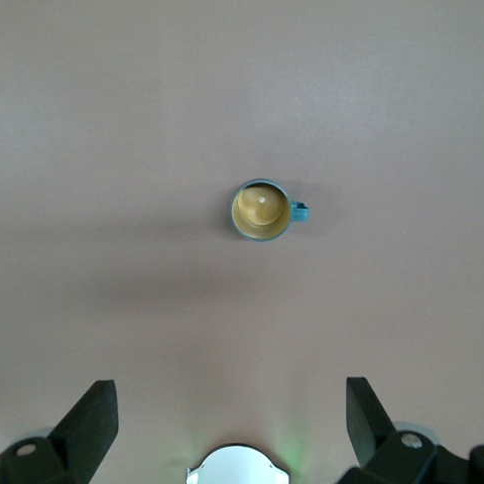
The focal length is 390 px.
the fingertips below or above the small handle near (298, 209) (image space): Below.
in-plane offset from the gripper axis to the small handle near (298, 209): 7.6 cm to the right, then 6.2 cm up.
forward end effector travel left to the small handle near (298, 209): 42.2 cm.
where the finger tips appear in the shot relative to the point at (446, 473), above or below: Above.
